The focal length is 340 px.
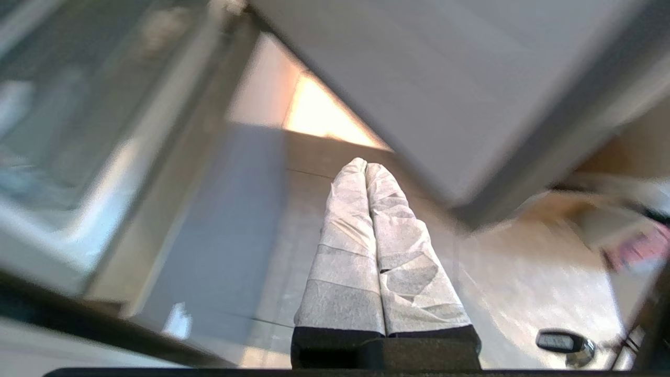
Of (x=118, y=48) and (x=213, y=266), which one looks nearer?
(x=118, y=48)

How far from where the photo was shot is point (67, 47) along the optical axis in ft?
1.230

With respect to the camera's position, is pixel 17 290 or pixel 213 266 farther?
pixel 213 266

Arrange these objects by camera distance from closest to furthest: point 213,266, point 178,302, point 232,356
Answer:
point 178,302
point 213,266
point 232,356

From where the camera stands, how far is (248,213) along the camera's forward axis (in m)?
0.864

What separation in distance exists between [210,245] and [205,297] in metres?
0.096

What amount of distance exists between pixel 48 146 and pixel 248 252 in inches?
23.02

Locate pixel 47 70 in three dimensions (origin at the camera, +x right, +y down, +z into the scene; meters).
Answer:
(-0.297, -0.126, 0.353)

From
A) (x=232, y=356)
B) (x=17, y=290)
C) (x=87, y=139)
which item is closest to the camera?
(x=17, y=290)

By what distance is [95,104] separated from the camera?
16.51 inches

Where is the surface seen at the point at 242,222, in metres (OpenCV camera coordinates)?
(-0.219, 0.073, 0.817)

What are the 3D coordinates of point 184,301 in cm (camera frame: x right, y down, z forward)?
(-23.1, 16.9, 52.6)

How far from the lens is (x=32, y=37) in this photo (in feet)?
1.096

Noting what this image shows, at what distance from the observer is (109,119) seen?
44.2 centimetres

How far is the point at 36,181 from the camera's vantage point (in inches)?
13.59

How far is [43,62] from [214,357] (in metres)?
0.603

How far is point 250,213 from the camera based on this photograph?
0.888m

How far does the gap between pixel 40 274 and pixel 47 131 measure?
14.8 centimetres

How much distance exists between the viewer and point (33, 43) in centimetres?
33.6

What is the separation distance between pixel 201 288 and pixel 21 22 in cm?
42.7

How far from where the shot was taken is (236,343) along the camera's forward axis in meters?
0.886

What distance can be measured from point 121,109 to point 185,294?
0.929ft

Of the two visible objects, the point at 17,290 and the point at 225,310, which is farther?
the point at 225,310
